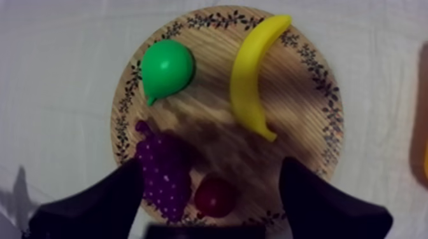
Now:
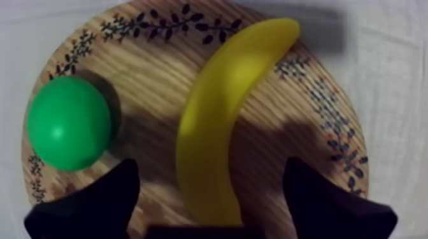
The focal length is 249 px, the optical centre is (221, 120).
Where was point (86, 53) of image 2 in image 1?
[176, 34]
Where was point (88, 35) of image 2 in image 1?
[178, 24]
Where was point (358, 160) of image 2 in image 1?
[333, 89]
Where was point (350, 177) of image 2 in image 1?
[329, 100]
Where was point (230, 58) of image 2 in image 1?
[258, 30]
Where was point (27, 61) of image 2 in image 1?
[127, 41]
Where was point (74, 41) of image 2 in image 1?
[168, 27]
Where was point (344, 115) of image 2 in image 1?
[320, 63]
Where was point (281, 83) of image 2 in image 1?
[284, 48]
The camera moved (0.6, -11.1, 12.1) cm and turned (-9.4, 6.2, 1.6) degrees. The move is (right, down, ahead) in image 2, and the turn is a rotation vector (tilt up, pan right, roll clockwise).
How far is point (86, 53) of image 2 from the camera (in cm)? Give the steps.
In image 1: (176, 34)
Lens distortion: too large to triangulate
Depth ≈ 16.2 cm
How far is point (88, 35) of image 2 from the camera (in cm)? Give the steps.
In image 1: (178, 24)
Lens distortion: too large to triangulate
Depth ≈ 15.8 cm
